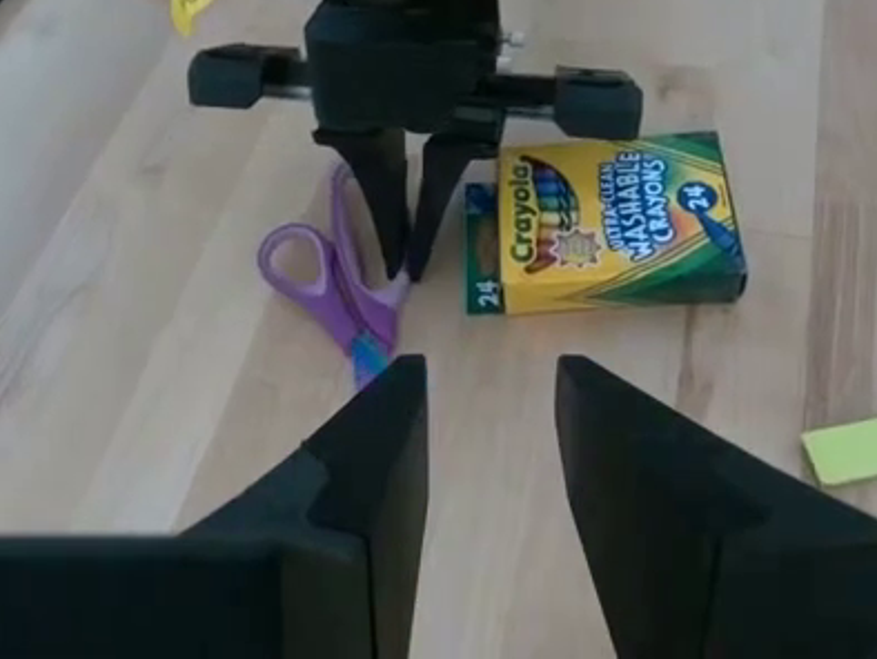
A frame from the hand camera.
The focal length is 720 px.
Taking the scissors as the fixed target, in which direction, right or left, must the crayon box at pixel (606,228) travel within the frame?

Left.

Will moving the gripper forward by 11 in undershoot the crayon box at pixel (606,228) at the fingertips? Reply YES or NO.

NO.

